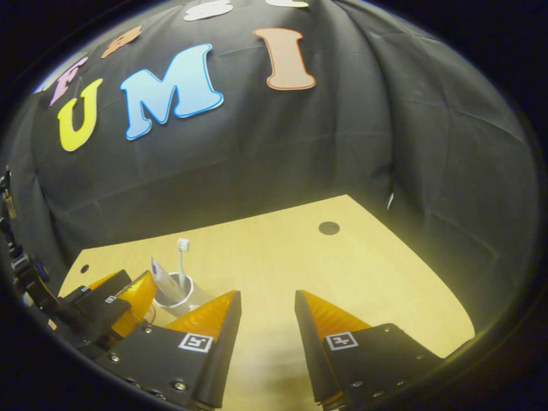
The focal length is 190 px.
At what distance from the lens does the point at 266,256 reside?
39.7 cm

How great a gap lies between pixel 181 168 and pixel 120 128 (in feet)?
0.981

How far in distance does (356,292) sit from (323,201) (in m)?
0.391

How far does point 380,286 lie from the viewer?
0.894 ft

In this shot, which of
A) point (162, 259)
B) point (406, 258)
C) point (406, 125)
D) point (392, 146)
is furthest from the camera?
point (392, 146)

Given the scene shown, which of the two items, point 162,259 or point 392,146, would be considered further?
point 392,146

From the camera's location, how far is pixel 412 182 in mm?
521

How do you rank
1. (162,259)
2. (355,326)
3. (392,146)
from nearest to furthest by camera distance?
(355,326) < (162,259) < (392,146)

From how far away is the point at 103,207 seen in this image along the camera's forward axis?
51.8 cm

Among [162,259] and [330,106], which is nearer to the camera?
[162,259]

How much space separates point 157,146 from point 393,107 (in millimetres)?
785

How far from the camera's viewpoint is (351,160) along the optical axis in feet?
1.983

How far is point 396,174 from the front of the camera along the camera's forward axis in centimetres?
60.0

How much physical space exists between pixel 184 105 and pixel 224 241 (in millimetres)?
449

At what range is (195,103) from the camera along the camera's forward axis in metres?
0.419

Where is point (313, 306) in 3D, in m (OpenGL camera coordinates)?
(0.028, -0.075, -0.107)

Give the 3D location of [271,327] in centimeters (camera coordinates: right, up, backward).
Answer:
(-0.1, -21.0, -22.9)

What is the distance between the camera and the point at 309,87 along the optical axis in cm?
45.8

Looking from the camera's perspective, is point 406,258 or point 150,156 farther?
point 150,156

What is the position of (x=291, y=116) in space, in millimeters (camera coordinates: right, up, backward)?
(56, 299, -497)

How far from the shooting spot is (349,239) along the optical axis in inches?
16.40

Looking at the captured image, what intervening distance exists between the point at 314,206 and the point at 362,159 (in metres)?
0.270

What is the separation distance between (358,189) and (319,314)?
65.6 centimetres
